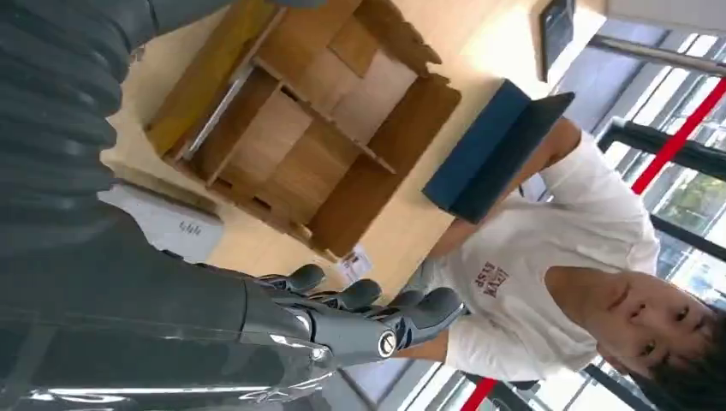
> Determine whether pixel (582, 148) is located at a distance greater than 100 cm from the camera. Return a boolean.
false
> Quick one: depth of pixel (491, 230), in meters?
0.942 m
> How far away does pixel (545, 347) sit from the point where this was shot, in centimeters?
81.9 cm
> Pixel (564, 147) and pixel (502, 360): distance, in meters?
0.470 m
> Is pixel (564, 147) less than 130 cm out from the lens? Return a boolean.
true
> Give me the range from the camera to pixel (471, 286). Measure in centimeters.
92.2 cm
